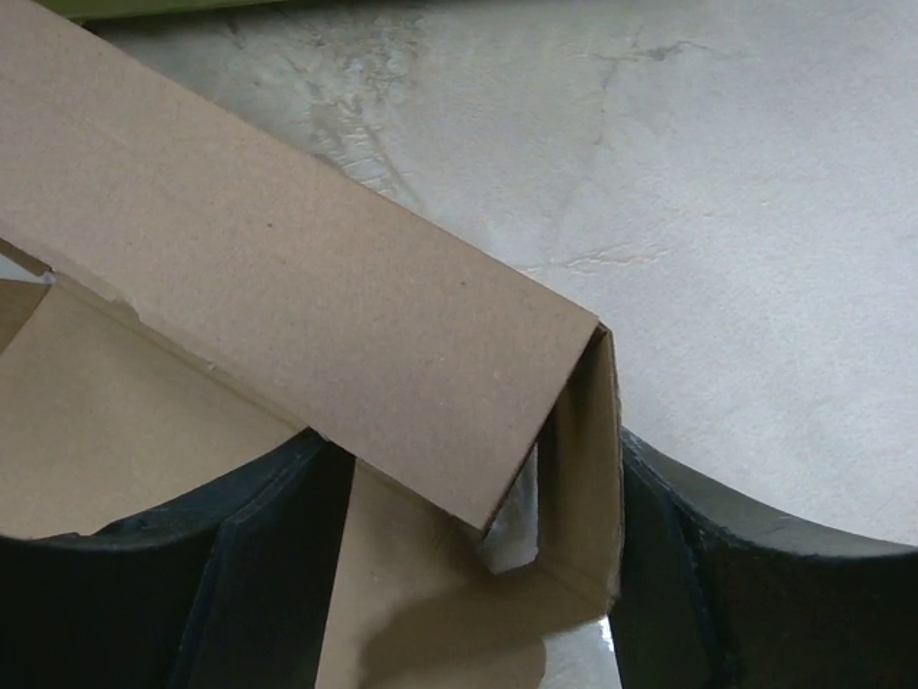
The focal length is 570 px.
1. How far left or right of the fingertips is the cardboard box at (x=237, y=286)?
4.4 cm to the left
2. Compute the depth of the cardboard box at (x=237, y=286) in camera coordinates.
10.9 cm
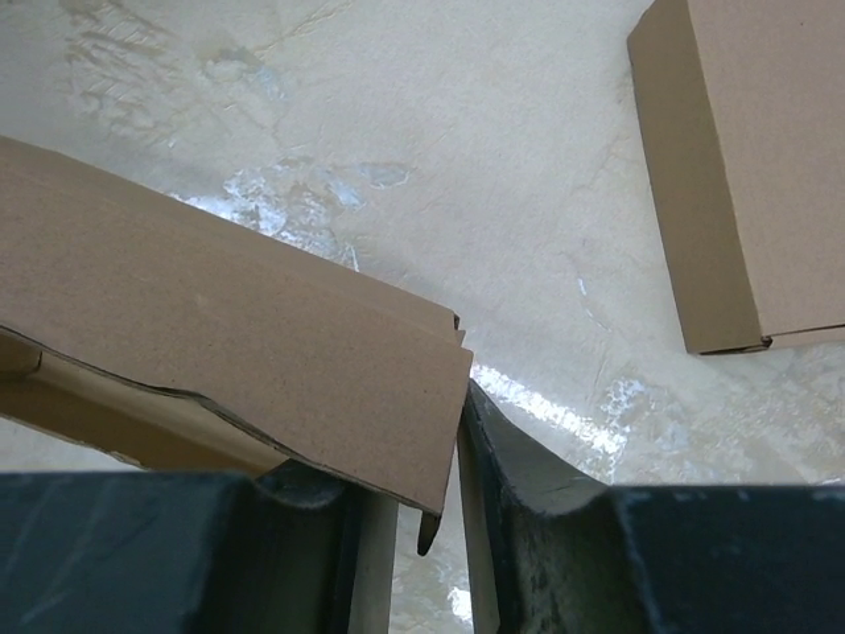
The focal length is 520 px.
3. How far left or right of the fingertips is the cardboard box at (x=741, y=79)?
13.9 cm to the right
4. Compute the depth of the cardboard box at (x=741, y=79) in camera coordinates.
22.9 cm
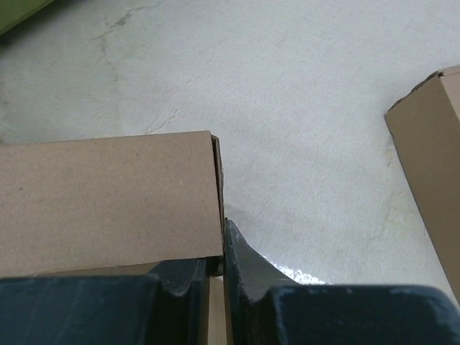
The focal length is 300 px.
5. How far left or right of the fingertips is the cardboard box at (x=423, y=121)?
13.1 cm to the right
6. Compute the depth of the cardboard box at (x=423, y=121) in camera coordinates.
19.0 cm
